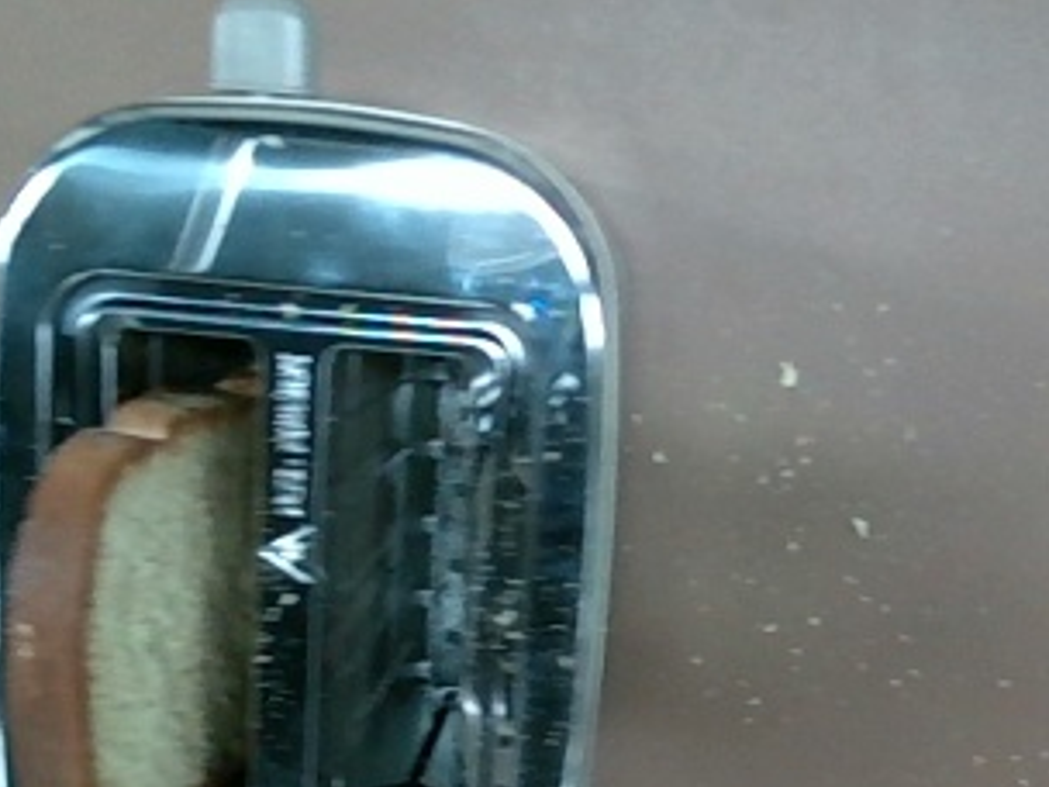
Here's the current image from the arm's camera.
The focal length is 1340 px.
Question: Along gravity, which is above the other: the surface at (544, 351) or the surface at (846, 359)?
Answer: The surface at (544, 351)

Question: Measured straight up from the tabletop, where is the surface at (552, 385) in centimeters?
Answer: Approximately 18.2 cm

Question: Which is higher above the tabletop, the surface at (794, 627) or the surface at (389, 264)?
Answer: The surface at (389, 264)

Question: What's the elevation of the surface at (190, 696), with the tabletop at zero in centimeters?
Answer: Approximately 18.1 cm

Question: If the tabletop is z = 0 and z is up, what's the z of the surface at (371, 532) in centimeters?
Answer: Approximately 17.1 cm

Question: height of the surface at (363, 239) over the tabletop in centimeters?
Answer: Approximately 18.4 cm

